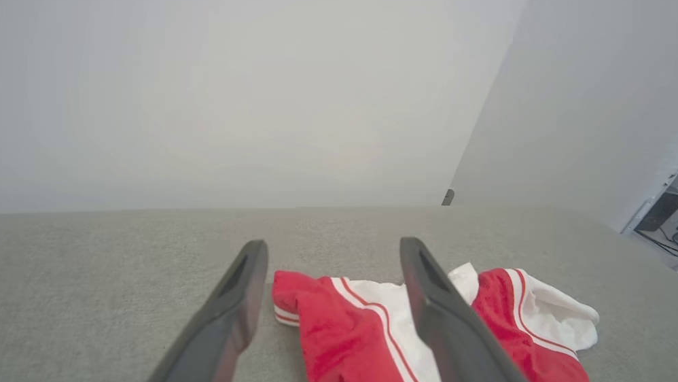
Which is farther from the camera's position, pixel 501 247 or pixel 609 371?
pixel 501 247

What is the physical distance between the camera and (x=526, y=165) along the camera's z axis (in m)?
0.898

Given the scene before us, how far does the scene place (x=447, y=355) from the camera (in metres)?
0.068

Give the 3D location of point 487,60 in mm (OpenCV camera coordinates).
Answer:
(281, -246, 645)

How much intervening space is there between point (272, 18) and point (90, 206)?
1.394 ft

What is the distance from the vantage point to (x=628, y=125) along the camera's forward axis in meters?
0.939

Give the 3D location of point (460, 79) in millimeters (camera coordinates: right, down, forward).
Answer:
(232, -212, 648)

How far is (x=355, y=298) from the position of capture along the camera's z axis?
27.1 cm

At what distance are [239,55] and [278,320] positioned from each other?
40.6 centimetres

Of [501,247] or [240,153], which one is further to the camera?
[240,153]

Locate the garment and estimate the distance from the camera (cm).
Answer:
(345, 337), 21.6 cm

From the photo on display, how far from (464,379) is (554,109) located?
0.945 meters

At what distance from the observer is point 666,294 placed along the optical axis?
42.7cm

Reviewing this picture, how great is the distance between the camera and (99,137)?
1.650 feet

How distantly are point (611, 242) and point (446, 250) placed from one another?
0.356 metres

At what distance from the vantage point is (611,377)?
280 millimetres

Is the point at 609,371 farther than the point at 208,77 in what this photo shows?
No

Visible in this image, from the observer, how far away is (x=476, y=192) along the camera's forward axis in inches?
35.15
